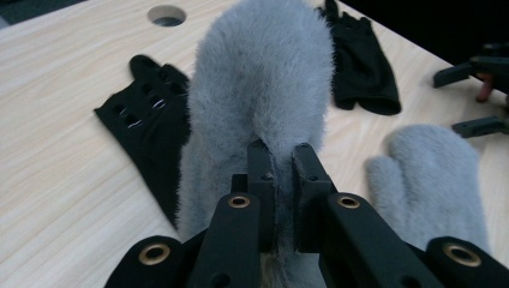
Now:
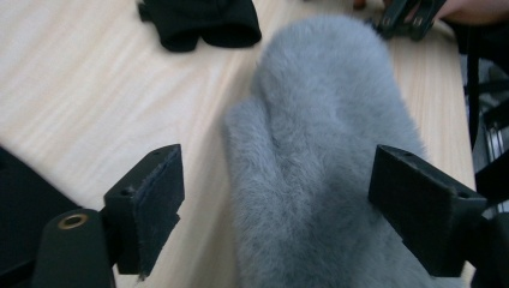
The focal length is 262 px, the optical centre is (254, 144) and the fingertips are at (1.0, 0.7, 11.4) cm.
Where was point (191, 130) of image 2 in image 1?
[347, 161]
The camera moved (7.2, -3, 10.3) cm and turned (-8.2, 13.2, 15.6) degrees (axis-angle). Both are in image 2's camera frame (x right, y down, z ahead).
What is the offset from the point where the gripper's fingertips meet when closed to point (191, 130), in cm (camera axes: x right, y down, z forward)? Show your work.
In image 1: (347, 161)
Lens distortion: small
Corrected for the turn = (347, 161) rotated by (8.2, -13.2, -15.6) degrees = (280, 107)
Disparity in x = 280 - 191 = 89 px
Pixels from centre = 280 - 254 = 26 px
Depth = (focal length * move right - pixels from centre * move ahead) / disparity = (262 * 7.2 - 26 * 10.3) / 89 = (1886.4 - 267.8) / 89 = 1618.6 / 89 = 18.2 cm
Right of the camera = (x - centre x) * depth / focal length = (191 - 254) * 18.2 / 262 = -4.4 cm
Down from the camera = (y - centre y) * depth / focal length = (130 - 144) * 18.2 / 262 = -1.0 cm
From the fingertips = (right, down, depth) - fingertips = (-4.4, -1.0, 18.2) - (1.0, 0.7, 11.4) = (-5.4, -1.7, 6.8) cm
Would the fingertips close on that exact spot? no
